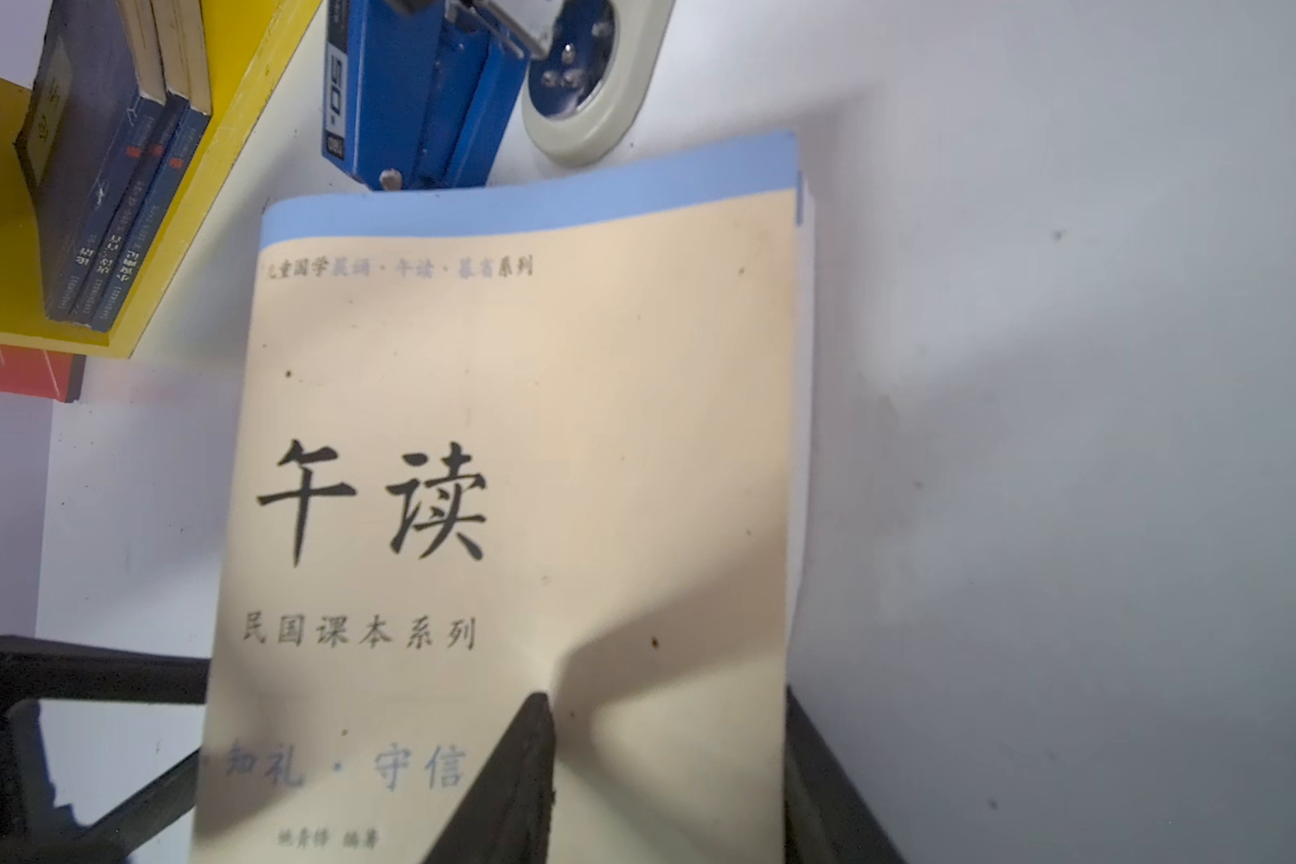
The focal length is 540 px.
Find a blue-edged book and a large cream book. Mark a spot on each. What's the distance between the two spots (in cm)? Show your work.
Blue-edged book: pixel (93, 111), depth ≈ 29.2 cm
Large cream book: pixel (520, 492), depth ≈ 9.8 cm
Gap in the image plane ≈ 32.7 cm
Depth gap = 29.2 − 9.8 = 19.4 cm
Straight-line distance = √(gap in the image plane² + depth gap²) = √(32.7² + 19.4²) = 38.0 cm
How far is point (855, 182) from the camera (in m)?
0.088
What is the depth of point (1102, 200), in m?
0.069
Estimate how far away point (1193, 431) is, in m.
0.063
